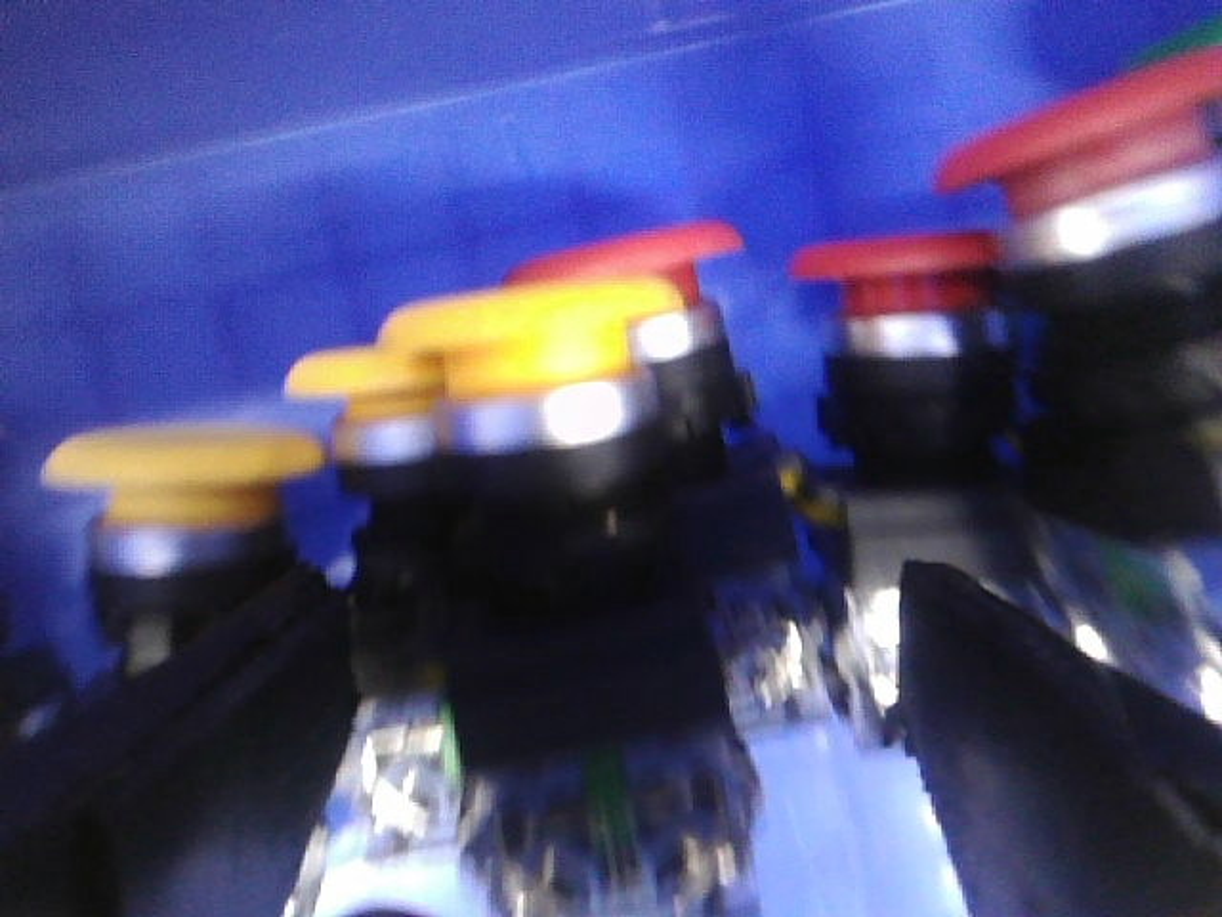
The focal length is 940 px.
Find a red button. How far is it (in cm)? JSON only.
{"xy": [1138, 125], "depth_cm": 11.3}
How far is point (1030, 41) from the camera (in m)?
0.181
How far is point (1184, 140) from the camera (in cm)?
11.2
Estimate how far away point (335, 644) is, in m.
0.111
